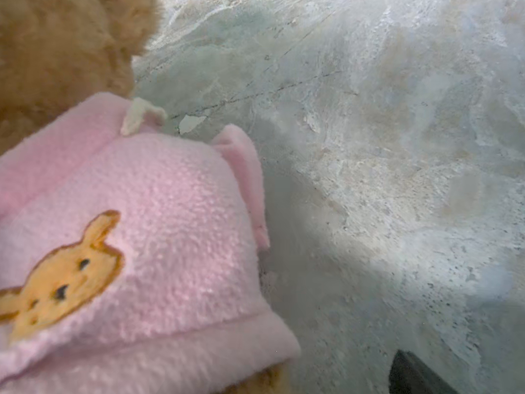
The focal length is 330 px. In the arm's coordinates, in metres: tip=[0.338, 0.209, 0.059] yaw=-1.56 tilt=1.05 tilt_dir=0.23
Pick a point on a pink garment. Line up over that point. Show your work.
Pink garment: at (164, 333)
Where the gripper would land: (237, 372)
Offset right in the image ~ -0.007 m
Offset up in the image ~ 0.006 m
Image right, in the arm's axes = (cos(yaw), sin(yaw)) = (cos(-1.56), sin(-1.56)) = (0.011, -1.000)
Image up, in the arm's axes = (-sin(yaw), cos(yaw)) = (1.000, 0.011)
Move = offset right * image right + offset up * image up = -0.007 * (0.011, -1.000) + 0.006 * (1.000, 0.011) = (0.006, 0.007) m
Target = tip + move = (0.338, 0.209) + (0.006, 0.007) = (0.344, 0.216) m
Length of the move = sqrt(0.006**2 + 0.007**2) = 0.009 m
Lined up before the move (within 0.02 m)? 0.009 < 0.02, so yes
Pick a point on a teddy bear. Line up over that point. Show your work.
Teddy bear: at (79, 317)
Where the gripper would land: (237, 372)
Offset right in the image ~ -0.019 m
Offset up in the image ~ 0.007 m
Image right, in the arm's axes = (cos(yaw), sin(yaw)) = (cos(-1.56), sin(-1.56)) = (0.011, -1.000)
Image up, in the arm's axes = (-sin(yaw), cos(yaw)) = (1.000, 0.011)
Move = offset right * image right + offset up * image up = -0.019 * (0.011, -1.000) + 0.007 * (1.000, 0.011) = (0.007, 0.019) m
Target = tip + move = (0.338, 0.209) + (0.007, 0.019) = (0.345, 0.228) m
Length of the move = sqrt(0.007**2 + 0.019**2) = 0.02025 m
Lined up before the move (within 0.02 m)? 0.02025 >= 0.02, so no
